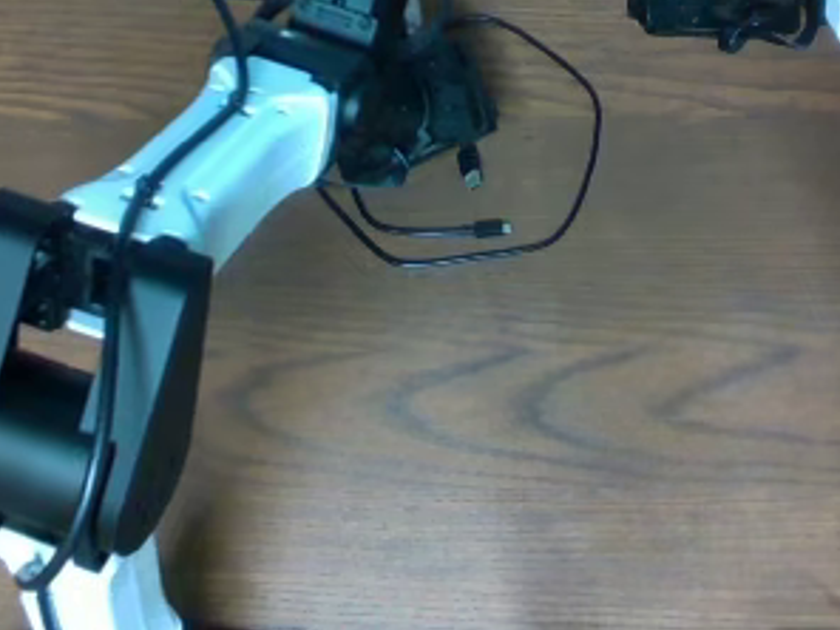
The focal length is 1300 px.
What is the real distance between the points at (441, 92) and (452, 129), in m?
0.025
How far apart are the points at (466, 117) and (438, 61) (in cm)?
4.3
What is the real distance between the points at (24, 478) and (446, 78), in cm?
41.7
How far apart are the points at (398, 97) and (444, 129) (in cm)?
5.0
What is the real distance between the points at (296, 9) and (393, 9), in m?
0.057
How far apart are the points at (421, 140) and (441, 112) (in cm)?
2.2
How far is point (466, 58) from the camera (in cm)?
85.0
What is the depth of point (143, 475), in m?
0.493
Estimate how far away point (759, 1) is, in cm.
71.0
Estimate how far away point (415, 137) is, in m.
0.821
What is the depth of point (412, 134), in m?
0.816
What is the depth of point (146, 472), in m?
0.495
